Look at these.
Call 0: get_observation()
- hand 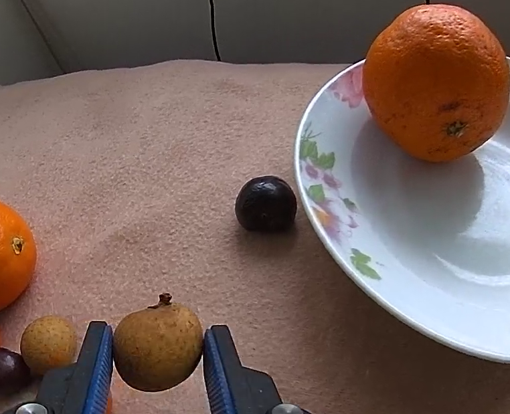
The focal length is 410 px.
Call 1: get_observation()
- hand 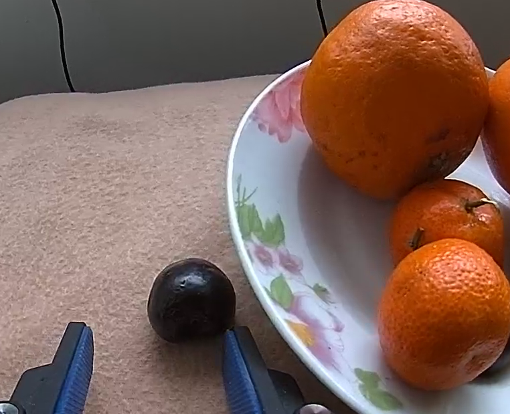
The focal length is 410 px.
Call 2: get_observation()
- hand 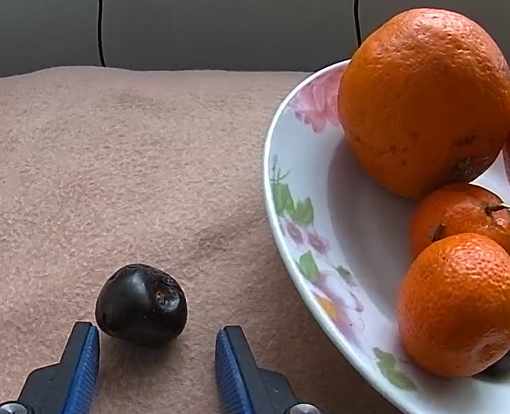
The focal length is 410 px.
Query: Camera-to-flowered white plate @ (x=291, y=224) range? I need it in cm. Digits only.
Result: 12.2
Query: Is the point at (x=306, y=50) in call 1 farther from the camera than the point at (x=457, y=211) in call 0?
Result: Yep.
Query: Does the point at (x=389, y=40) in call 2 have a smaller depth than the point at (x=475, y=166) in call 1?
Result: Yep.
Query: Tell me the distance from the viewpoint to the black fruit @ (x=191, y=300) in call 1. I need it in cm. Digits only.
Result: 11.8
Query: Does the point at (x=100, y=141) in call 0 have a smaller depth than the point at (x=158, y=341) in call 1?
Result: Nope.
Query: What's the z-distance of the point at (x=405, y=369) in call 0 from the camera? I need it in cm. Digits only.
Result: 13.9
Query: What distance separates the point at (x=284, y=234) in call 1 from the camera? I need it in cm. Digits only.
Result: 12.8
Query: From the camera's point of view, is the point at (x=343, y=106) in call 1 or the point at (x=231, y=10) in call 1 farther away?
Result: point at (x=231, y=10) in call 1
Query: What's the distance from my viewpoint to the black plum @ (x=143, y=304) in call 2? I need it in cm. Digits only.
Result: 10.9
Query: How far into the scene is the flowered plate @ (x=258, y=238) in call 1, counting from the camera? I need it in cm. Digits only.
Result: 12.0
